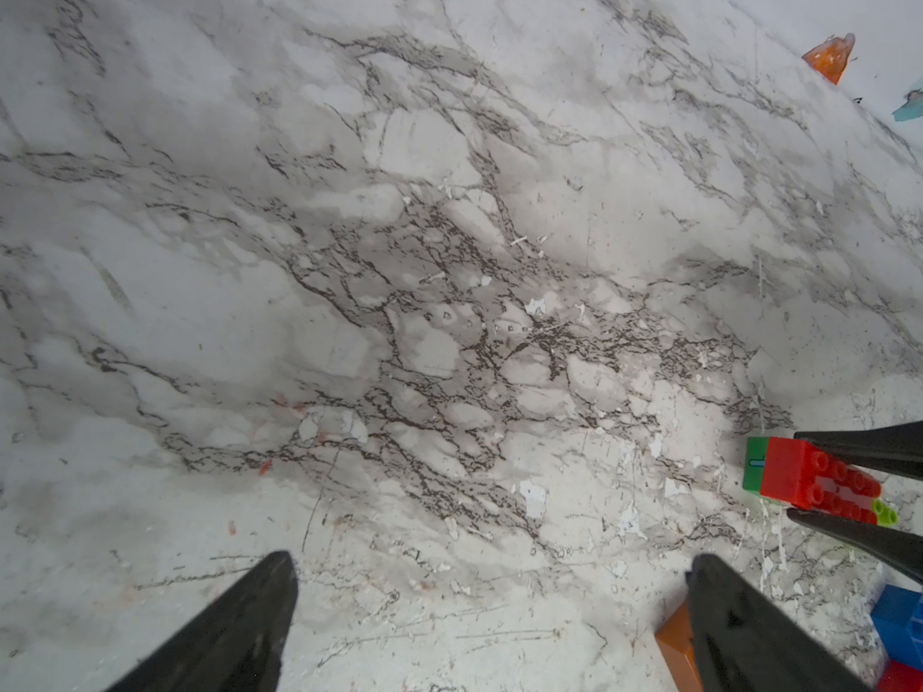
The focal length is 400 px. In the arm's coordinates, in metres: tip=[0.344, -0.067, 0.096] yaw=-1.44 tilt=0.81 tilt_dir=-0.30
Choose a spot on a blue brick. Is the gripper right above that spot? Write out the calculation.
Blue brick: pixel (904, 616)
Going straight down, the gripper lands at: (405, 515)
Error right in the image: about 0.322 m
Error up in the image: about -0.073 m
Image right, in the arm's axes = (cos(yaw), sin(yaw)) = (cos(-1.44), sin(-1.44)) = (0.130, -0.991)
Image up, in the arm's axes = (-sin(yaw), cos(yaw)) = (0.991, 0.130)
Move = error right * image right + error up * image up = 0.322 * (0.130, -0.991) + (-0.073) * (0.991, 0.130) = (-0.030, -0.329) m
Goal = tip + move = (0.344, -0.067) + (-0.030, -0.329) = (0.314, -0.396) m
Length of the move = sqrt((-0.030)^2 + (-0.329)^2) = 0.330 m
Lined up (within 0.02 m)? 0.330 >= 0.02, so no
